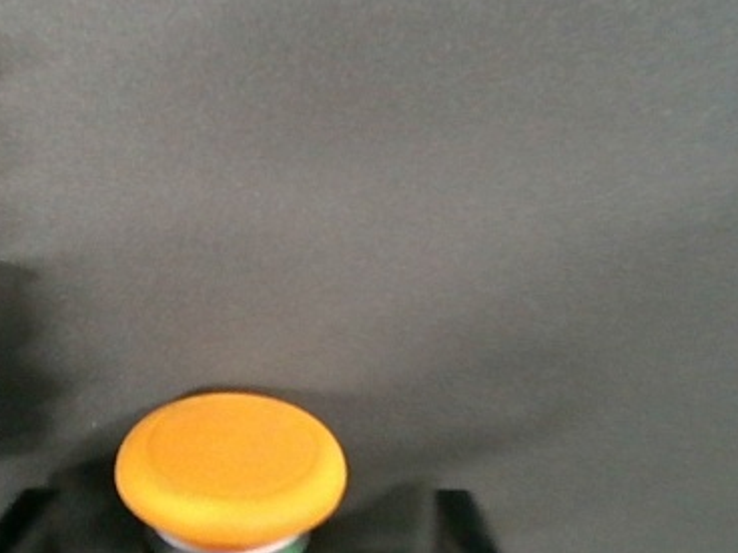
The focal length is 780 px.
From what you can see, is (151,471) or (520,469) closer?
(151,471)

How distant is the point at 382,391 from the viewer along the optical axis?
0.501ft

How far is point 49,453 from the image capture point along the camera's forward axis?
0.144 meters

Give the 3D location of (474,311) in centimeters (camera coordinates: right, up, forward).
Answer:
(2.0, -0.7, 15.1)

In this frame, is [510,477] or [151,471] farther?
[510,477]

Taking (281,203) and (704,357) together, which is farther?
(704,357)

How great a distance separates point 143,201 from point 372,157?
4.1 centimetres

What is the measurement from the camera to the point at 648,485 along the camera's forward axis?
0.171 metres

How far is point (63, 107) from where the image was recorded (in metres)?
0.125

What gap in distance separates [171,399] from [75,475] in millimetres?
25

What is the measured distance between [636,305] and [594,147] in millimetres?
33

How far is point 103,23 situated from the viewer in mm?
122

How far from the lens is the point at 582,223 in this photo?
0.150 meters

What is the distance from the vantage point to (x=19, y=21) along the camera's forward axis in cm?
12.0

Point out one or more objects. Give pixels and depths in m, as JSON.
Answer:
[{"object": "yellow button", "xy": [231, 523], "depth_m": 0.119}]

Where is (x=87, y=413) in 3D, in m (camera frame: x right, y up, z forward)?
(-0.053, -0.026, 0.143)

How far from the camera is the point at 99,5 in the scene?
0.121 meters

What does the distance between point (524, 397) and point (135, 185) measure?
8.6cm
